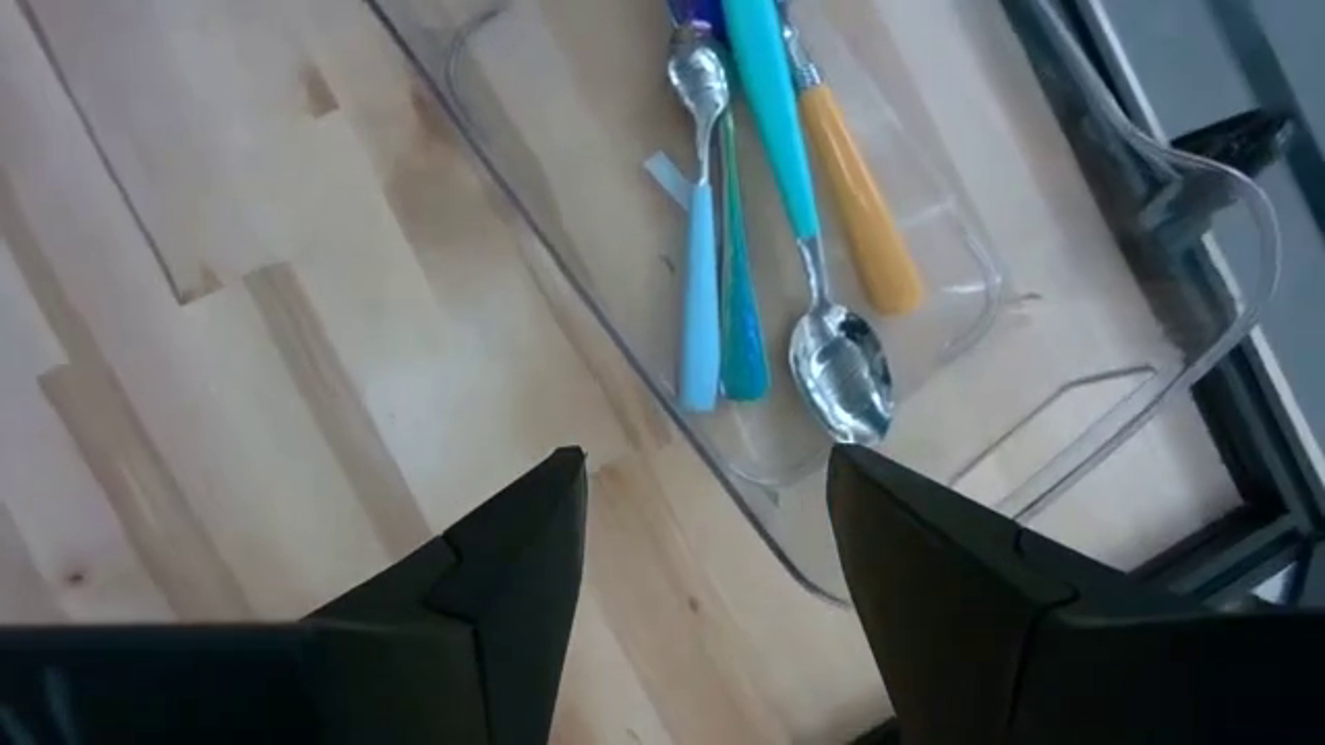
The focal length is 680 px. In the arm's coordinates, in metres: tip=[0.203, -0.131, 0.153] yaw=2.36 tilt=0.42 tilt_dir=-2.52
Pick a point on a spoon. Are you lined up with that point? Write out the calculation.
Spoon: pixel (696, 73)
Spot straight below the gripper: (654, 436)
Offset right in the image ~ 0.015 m
Offset up in the image ~ 0.143 m
Image right, in the arm's axes = (cos(yaw), sin(yaw)) = (cos(2.36), sin(2.36)) = (-0.710, 0.704)
Image up, in the arm's axes = (-sin(yaw), cos(yaw)) = (-0.704, -0.710)
Move = offset right * image right + offset up * image up = 0.015 * (-0.710, 0.704) + 0.143 * (-0.704, -0.710) = (-0.111, -0.091) m
Target = tip + move = (0.203, -0.131) + (-0.111, -0.091) = (0.092, -0.222) m
Length of the move = sqrt((-0.111)**2 + (-0.091)**2) = 0.144 m
Lined up (within 0.02 m)? 0.144 >= 0.02, so no
